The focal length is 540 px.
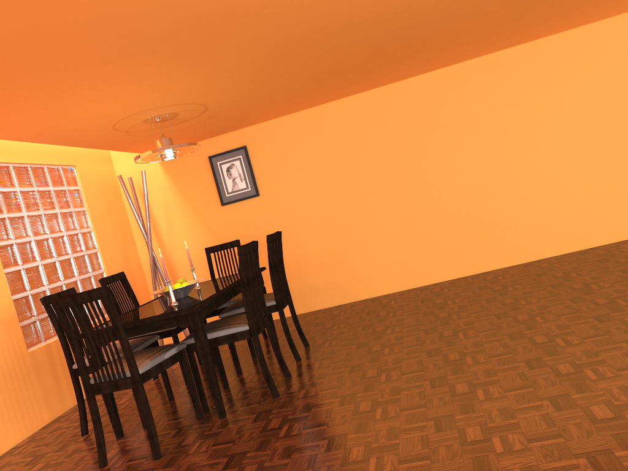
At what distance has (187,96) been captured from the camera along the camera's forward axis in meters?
3.21

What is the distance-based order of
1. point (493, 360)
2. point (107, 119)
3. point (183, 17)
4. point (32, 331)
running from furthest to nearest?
point (32, 331), point (107, 119), point (493, 360), point (183, 17)

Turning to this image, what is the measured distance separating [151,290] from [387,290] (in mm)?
2190

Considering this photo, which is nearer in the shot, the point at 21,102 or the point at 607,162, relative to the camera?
the point at 21,102

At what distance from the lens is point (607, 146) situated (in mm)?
4284

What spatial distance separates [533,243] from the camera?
445 cm

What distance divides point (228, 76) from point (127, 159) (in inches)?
91.5

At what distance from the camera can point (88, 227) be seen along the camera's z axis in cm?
440

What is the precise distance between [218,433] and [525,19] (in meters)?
3.12

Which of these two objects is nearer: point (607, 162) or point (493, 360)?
point (493, 360)

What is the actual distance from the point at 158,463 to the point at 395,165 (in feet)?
10.0

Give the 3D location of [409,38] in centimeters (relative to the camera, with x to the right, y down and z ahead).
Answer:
(57, -117, 324)

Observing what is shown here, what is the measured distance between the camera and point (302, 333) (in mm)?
3633

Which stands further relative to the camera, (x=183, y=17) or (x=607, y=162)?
(x=607, y=162)

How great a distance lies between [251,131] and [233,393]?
2477mm

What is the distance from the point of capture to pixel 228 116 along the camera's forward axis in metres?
4.10

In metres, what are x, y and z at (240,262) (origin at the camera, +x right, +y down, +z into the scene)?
(-0.38, 0.14, 2.77)

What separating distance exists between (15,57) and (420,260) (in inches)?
134

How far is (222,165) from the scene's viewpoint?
15.8ft

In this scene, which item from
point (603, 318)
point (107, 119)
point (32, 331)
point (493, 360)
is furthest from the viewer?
point (32, 331)

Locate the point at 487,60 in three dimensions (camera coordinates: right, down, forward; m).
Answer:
(1.40, -1.41, 4.37)

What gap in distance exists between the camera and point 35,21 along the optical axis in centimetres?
177

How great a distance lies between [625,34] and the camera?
165 inches
